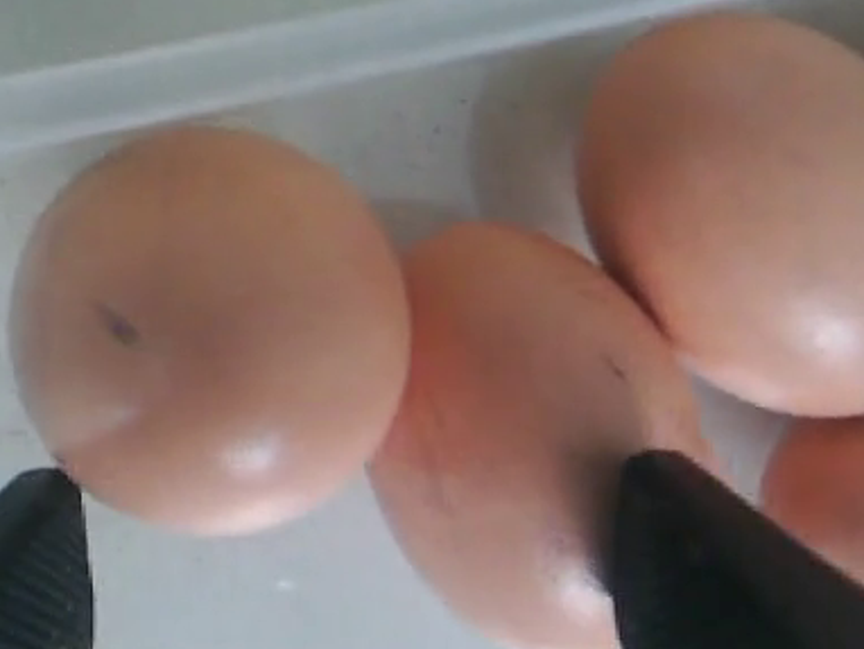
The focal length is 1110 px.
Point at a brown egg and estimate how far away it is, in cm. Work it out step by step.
Location: (211, 315)
Opposite edges: (210, 130), (210, 532)
Size in pixels = 532 - 130 = 402 px
Physical size ≈ 4.3 cm
Distance = focal length · physical size / size in pixels = 1110 · 4.3 / 402 = 11.9 cm
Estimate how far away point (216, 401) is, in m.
0.109
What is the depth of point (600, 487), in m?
0.119
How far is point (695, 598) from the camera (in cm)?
9.7
